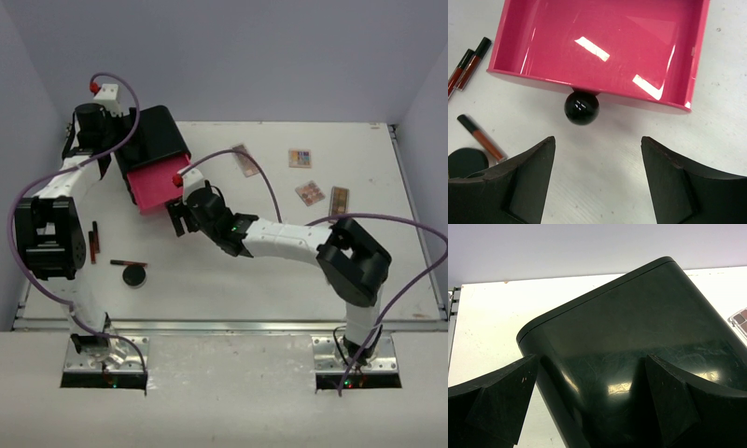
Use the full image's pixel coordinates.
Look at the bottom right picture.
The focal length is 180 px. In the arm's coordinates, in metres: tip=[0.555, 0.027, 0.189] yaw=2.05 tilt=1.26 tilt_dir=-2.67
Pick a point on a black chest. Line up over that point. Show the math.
Black chest: at (635, 345)
Spot straight below the gripper: (591, 358)
Gap right in the picture ≈ 0.036 m
Gap up in the picture ≈ 0.012 m
Picture right, in the arm's axes = (cos(yaw), sin(yaw)) = (cos(2.05), sin(2.05)) = (-0.461, 0.887)
Picture up, in the arm's axes = (-sin(yaw), cos(yaw)) = (-0.887, -0.461)
Move = gap right · picture right + gap up · picture up = 0.036 · (-0.461, 0.887) + 0.012 · (-0.887, -0.461) = (-0.027, 0.026) m
New position = tip + move = (0.555, 0.027) + (-0.027, 0.026) = (0.528, 0.053) m
Distance to move = √((-0.027)² + 0.026²) = 0.037 m
Lined up already (within 0.02 m)? 0.037 ≥ 0.02, so no
